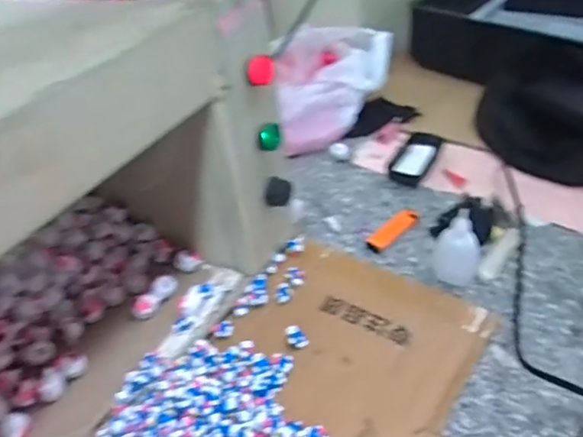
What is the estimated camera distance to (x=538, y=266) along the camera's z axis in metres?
0.61

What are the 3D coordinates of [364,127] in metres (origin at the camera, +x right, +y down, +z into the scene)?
(0.113, -0.139, 0.850)

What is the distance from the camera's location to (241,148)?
20.50 inches

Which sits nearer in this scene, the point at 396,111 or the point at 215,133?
the point at 215,133

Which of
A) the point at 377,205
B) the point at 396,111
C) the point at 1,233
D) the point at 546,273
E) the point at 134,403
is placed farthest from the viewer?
the point at 396,111

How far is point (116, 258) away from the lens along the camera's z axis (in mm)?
610

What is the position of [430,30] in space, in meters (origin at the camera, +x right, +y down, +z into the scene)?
(0.240, -0.325, 0.953)

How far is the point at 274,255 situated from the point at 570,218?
35.8 cm

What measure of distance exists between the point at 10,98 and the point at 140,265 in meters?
0.30

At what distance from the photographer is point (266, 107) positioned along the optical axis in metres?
0.54

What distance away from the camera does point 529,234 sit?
2.119 ft

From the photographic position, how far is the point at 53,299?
1.855 ft

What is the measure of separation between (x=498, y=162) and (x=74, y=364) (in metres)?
0.57

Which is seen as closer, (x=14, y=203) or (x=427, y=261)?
(x=14, y=203)

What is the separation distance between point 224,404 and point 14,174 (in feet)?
0.82

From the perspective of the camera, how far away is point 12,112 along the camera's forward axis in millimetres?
314

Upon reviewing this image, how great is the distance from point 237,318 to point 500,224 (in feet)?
1.12

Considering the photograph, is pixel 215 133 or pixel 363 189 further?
pixel 363 189

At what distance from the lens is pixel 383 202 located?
0.72m

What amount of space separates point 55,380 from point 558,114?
2.281 feet

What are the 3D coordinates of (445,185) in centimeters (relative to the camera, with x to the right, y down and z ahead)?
(20.6, -4.5, 74.3)

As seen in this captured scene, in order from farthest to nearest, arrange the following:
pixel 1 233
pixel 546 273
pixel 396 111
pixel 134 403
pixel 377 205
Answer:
1. pixel 396 111
2. pixel 377 205
3. pixel 546 273
4. pixel 134 403
5. pixel 1 233

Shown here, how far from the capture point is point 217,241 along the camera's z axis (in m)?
0.57
